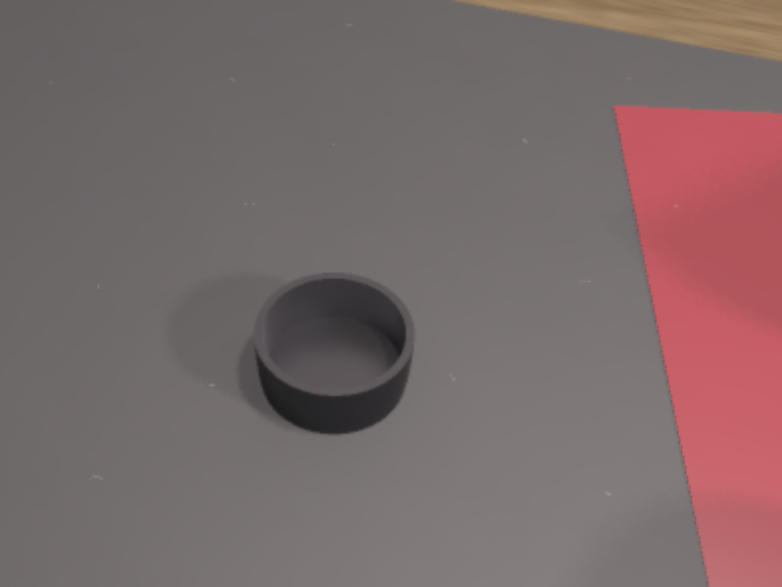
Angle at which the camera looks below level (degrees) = 48
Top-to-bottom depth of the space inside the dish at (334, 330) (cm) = 2.2
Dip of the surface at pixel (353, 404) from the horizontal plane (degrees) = 90
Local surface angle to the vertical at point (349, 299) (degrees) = 2
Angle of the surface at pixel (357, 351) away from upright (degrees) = 90
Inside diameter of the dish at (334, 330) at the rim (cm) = 5.4
